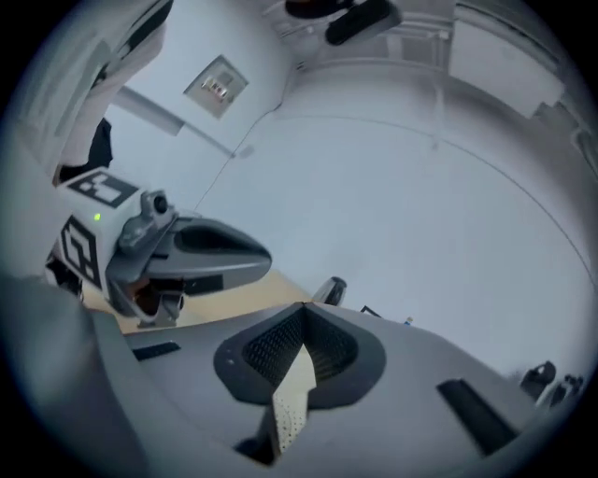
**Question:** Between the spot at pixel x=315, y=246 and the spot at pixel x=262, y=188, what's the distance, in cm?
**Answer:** 76.6 cm

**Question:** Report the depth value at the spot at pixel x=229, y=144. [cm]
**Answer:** 132.6 cm

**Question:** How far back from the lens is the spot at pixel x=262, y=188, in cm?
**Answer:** 124.2 cm

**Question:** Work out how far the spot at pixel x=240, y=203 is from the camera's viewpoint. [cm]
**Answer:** 134.2 cm

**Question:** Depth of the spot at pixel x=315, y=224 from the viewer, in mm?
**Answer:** 931 mm

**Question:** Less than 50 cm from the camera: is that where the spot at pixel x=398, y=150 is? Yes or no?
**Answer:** No

